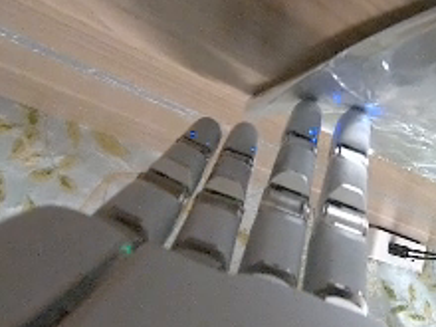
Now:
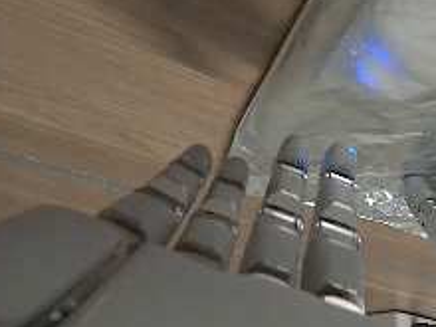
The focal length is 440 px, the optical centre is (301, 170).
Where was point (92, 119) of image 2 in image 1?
out of view
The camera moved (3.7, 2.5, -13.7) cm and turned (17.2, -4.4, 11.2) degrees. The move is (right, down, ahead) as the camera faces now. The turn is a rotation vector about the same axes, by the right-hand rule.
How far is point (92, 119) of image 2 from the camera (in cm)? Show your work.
Match in image 1: out of view, so can't triangulate
Estimated depth ≈ 28.7 cm
